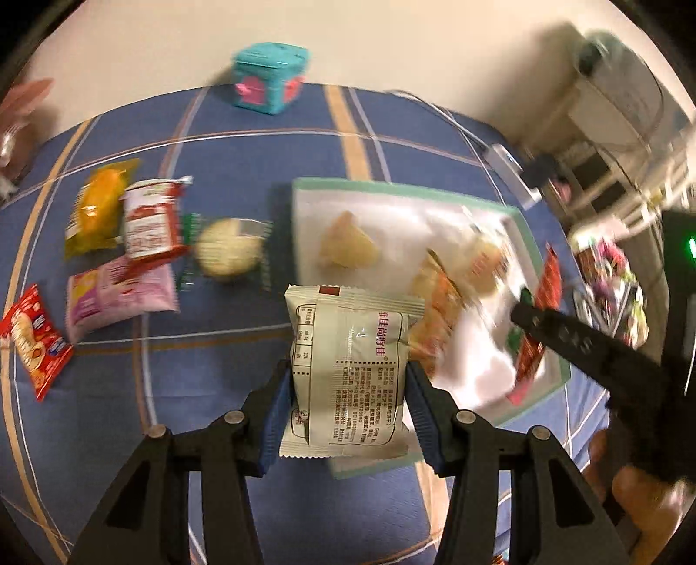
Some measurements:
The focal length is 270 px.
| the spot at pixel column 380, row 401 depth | 10.5 centimeters. |
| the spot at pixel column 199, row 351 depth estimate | 16.9 centimeters. |
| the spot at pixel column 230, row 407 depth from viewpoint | 16.3 centimeters. |
